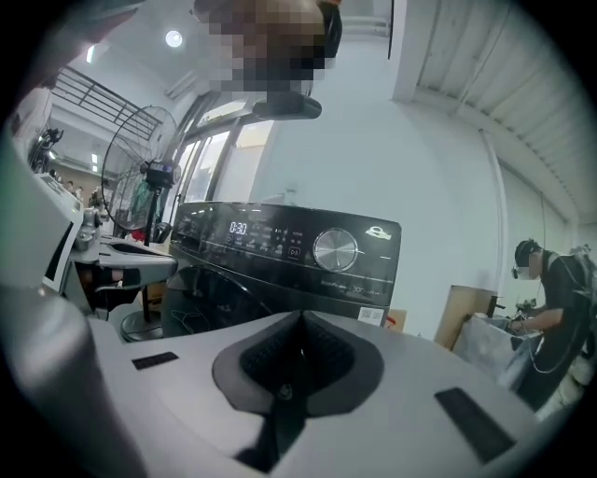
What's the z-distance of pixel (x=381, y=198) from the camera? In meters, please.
0.951 meters.
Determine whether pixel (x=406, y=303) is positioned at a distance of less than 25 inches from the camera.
No.
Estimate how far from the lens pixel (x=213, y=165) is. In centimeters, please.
199.4 centimeters.
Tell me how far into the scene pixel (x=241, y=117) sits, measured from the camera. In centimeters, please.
187.5 centimeters.
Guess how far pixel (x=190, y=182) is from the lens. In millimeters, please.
2145 millimeters.
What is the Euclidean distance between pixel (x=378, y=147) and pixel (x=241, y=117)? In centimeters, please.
237.8 centimeters.
